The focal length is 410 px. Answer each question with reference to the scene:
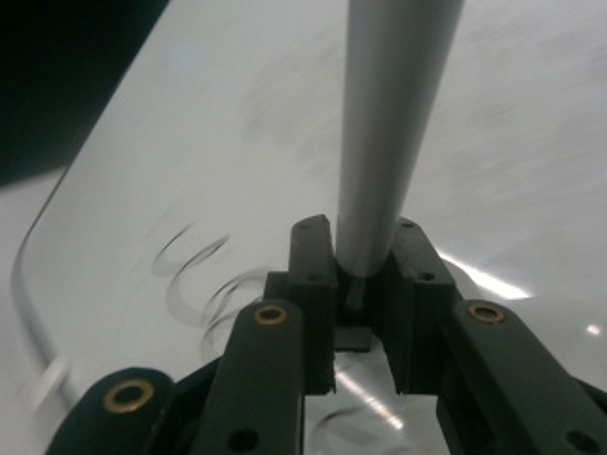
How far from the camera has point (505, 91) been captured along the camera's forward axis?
117 millimetres

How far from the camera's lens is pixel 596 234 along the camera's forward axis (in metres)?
0.092

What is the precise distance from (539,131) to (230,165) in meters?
0.116

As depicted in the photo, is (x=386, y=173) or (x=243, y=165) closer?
(x=386, y=173)

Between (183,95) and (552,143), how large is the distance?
6.95 inches

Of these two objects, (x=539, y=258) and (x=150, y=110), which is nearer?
(x=539, y=258)

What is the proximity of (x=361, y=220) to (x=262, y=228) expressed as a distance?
85 mm

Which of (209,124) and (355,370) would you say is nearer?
(355,370)

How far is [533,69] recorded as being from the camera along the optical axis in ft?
0.375

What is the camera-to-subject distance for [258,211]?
0.513 feet

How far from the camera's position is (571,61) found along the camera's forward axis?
0.357 feet

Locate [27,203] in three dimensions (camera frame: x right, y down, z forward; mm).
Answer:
(-262, -23, 397)

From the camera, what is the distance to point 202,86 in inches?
8.25

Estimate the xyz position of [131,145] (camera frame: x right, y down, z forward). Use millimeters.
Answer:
(-95, -46, 230)

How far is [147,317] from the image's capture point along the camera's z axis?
0.563ft

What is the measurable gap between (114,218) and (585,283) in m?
0.202

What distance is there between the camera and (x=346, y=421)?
111 mm

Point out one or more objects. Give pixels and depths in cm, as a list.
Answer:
- grey pen [389,122]: 5.2 cm
